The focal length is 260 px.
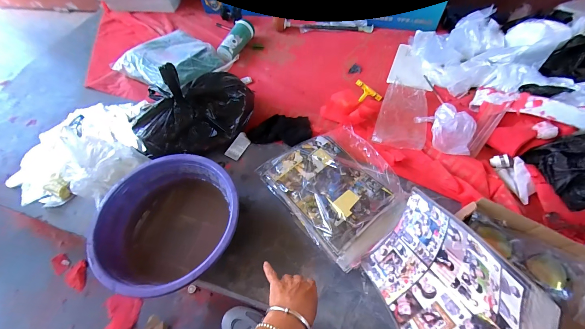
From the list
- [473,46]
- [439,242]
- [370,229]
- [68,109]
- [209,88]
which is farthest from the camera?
[68,109]

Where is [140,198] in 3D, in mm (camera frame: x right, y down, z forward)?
(-356, 80, 611)

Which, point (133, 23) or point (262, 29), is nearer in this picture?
point (262, 29)

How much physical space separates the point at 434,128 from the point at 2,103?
5.230 ft

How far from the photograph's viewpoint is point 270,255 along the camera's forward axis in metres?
0.575

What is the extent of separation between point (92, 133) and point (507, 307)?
1.018 m

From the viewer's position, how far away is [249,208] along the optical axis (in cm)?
65.1

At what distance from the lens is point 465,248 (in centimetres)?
35.2

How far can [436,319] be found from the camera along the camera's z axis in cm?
34.9

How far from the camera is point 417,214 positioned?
1.522 ft

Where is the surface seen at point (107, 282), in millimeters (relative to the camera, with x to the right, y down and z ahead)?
(-330, 211, 463)

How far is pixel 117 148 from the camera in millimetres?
651

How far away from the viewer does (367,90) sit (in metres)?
0.792

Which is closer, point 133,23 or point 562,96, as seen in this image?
point 562,96

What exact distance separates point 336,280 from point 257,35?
0.952 m

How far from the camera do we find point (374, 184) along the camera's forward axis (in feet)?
2.005

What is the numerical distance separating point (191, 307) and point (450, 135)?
808 mm

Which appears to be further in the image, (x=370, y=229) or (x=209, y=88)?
(x=209, y=88)

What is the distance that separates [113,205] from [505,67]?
41.38 inches

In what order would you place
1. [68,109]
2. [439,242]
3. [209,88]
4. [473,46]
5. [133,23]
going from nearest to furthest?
[439,242] < [209,88] < [473,46] < [68,109] < [133,23]

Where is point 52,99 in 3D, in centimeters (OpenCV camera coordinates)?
(-95.3, -26.0, 103.4)

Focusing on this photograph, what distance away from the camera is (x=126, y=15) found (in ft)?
4.207

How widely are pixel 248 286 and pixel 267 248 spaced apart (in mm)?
88
